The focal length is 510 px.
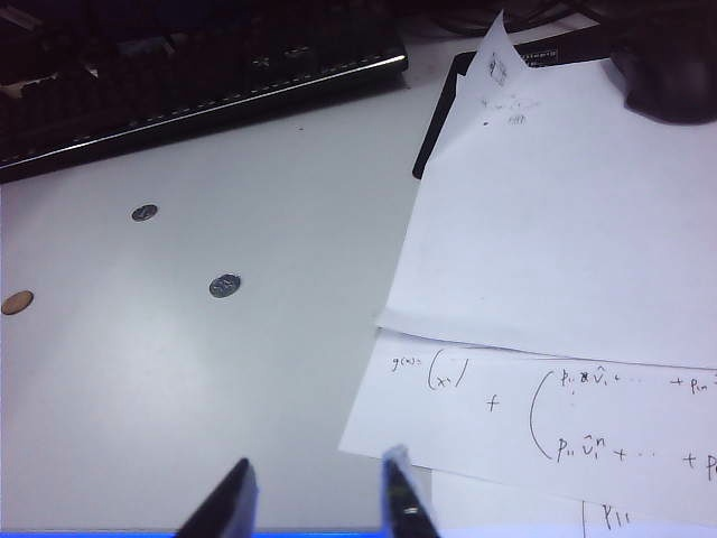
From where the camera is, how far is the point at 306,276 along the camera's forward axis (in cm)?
29.6

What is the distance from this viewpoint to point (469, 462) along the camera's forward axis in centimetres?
19.8

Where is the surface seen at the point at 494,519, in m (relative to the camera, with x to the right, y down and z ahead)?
(0.046, 0.089, 0.181)

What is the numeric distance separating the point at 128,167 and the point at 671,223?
410 millimetres

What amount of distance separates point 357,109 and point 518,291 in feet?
0.819

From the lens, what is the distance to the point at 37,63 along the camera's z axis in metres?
0.591

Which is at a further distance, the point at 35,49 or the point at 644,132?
the point at 35,49

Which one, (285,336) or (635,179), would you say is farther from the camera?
(635,179)

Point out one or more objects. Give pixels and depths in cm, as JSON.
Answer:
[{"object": "coin", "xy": [17, 303], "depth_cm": 33.0}]

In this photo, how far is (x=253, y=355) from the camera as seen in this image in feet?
0.850

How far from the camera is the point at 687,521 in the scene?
16.8cm

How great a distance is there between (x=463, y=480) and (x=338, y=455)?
0.051 m

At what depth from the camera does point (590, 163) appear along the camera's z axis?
317 millimetres

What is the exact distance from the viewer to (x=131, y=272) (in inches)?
13.00

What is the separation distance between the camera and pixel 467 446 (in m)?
0.203

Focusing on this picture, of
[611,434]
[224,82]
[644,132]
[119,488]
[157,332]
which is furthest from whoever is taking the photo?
[224,82]

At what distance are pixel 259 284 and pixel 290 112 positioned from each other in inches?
8.69

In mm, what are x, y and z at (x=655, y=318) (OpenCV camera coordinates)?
(129, 23, 228)
